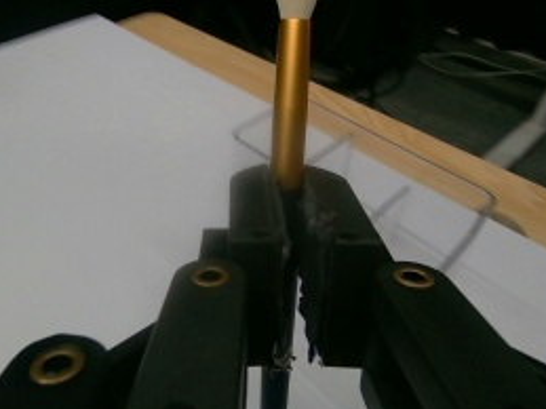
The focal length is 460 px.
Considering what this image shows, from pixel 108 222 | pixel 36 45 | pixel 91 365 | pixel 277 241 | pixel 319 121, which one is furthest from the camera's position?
pixel 36 45

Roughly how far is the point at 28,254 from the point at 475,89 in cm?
181.5

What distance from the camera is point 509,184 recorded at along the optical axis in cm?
43.3

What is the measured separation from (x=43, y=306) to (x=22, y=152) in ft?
0.564

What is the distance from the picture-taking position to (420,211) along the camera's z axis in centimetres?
37.0

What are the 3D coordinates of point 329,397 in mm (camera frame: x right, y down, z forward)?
(31, 105, 258)

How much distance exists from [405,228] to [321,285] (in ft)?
0.956

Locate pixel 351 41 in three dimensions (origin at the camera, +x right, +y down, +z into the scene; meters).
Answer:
(0.269, -0.570, 1.597)

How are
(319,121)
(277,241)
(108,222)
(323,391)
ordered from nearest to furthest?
(277,241)
(323,391)
(108,222)
(319,121)

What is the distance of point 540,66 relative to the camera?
194.3 cm

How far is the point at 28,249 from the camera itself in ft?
1.030

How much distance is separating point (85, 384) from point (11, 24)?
1.225m

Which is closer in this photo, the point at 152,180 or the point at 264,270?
the point at 264,270

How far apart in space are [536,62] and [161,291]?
2.150 meters

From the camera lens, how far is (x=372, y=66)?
1700 mm

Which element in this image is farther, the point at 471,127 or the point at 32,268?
the point at 471,127

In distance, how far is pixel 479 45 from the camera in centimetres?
206.6

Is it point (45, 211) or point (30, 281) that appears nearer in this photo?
point (30, 281)

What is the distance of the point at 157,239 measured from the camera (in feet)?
1.083

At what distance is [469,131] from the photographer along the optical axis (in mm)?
1592

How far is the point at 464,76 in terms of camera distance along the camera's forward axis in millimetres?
1855

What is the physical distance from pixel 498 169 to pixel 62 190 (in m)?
0.393

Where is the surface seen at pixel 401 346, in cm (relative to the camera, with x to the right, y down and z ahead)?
(1.7, 1.9, 6.3)
